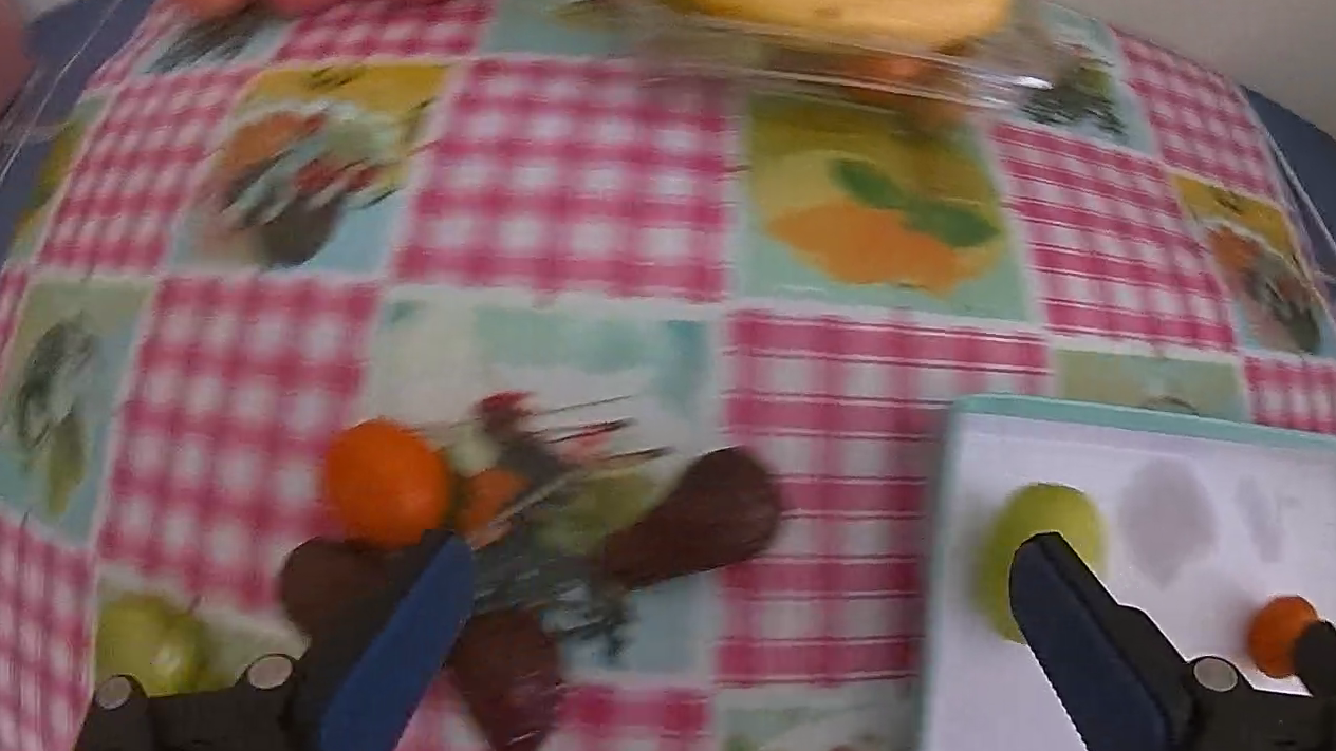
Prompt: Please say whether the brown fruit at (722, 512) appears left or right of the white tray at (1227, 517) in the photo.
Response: left

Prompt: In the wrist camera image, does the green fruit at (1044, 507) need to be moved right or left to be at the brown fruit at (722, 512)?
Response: left

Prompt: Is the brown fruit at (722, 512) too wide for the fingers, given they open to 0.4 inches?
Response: yes

